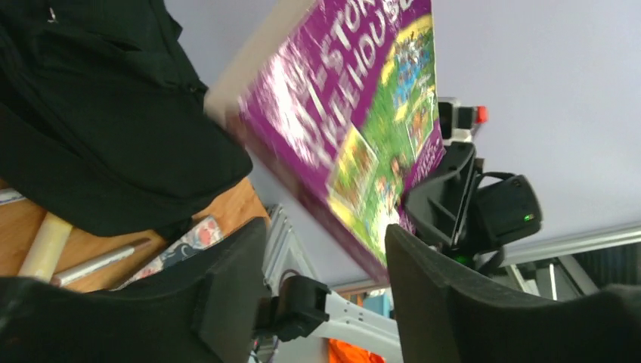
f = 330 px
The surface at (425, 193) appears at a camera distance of 26.7cm.
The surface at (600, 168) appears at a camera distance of 67.1cm.
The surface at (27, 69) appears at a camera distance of 26.3cm.
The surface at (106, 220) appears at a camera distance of 33.4cm.
